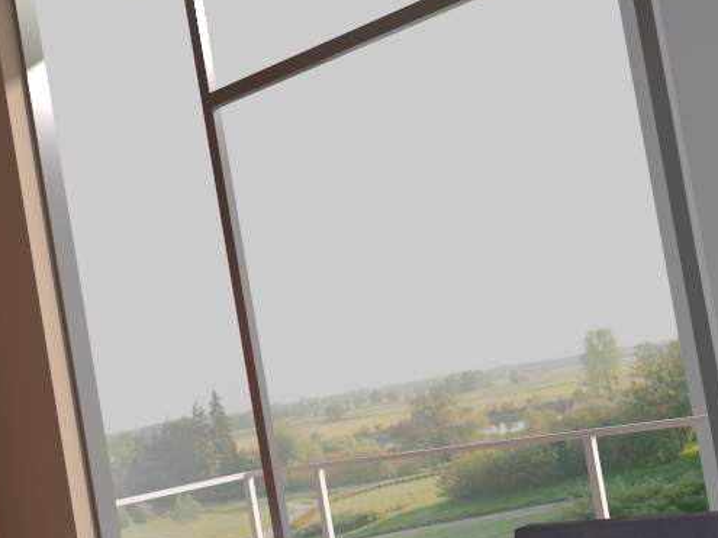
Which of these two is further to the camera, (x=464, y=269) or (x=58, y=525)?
(x=464, y=269)

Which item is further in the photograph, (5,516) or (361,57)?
(361,57)

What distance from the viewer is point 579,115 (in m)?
23.0

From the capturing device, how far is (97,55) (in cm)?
2217

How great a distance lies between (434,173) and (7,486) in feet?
58.3

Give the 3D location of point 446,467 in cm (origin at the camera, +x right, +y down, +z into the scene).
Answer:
(150, 343, 2200)

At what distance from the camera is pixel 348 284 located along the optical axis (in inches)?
873

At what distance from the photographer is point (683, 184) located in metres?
3.14

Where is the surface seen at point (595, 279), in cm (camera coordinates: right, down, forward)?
(419, 18, 2266)

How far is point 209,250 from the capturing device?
21994 mm

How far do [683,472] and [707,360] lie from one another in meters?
20.2

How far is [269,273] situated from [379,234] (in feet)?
6.64

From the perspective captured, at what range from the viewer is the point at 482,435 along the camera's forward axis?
72.6ft

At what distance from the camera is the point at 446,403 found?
22.1 m

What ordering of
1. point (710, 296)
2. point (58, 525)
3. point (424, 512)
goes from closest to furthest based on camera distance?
1. point (710, 296)
2. point (58, 525)
3. point (424, 512)

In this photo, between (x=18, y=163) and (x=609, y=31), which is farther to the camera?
(x=609, y=31)

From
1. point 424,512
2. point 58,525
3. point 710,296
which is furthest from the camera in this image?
point 424,512

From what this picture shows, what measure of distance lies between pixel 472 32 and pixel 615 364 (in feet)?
21.0

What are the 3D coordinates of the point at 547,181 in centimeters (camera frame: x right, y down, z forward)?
(334, -154, 2277)

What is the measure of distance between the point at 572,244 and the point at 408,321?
10.6 ft

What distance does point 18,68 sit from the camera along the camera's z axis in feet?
16.7

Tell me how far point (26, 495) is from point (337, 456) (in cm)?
1693

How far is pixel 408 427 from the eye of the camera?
2200 cm
